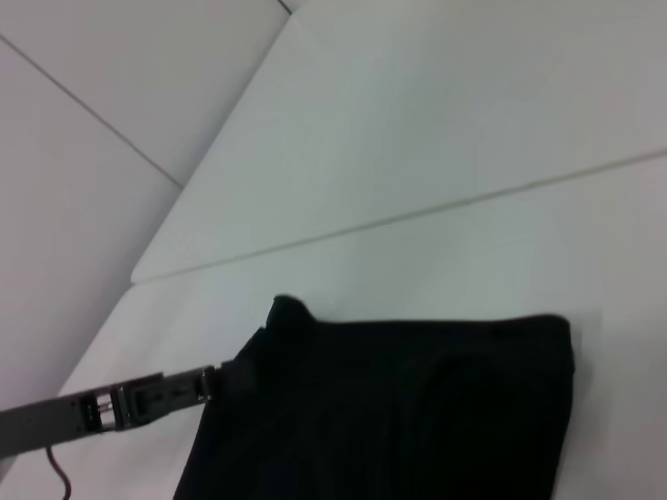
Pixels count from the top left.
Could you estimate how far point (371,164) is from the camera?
About 0.57 m
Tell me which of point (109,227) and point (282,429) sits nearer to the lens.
Point (282,429)
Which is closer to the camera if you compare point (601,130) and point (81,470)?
Point (601,130)
